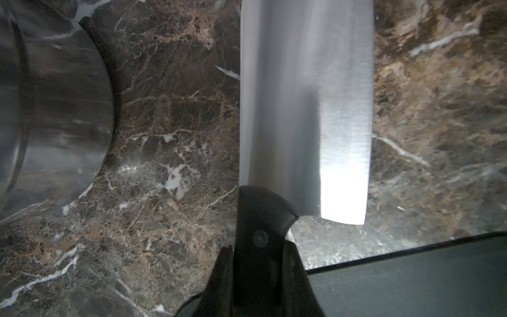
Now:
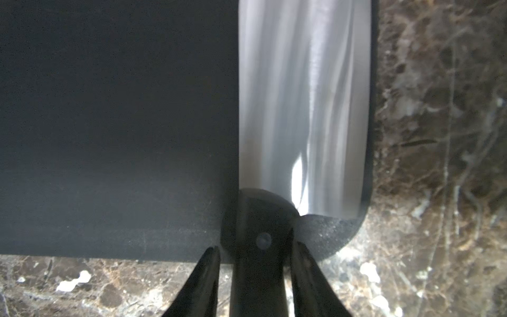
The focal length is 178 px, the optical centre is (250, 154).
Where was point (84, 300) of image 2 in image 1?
out of view
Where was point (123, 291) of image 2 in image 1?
out of view
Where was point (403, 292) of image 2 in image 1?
out of view
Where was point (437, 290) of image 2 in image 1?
out of view
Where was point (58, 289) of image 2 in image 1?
out of view
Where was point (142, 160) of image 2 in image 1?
out of view
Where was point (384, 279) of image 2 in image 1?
out of view
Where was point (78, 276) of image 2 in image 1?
out of view
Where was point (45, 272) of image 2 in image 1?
out of view
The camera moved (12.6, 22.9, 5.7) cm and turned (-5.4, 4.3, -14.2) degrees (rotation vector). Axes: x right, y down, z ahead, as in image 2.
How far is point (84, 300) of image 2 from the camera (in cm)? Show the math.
In image 1: out of view, so can't triangulate
Depth ≈ 12.9 cm
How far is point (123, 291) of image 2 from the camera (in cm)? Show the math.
In image 1: out of view, so can't triangulate
Depth ≈ 12.5 cm
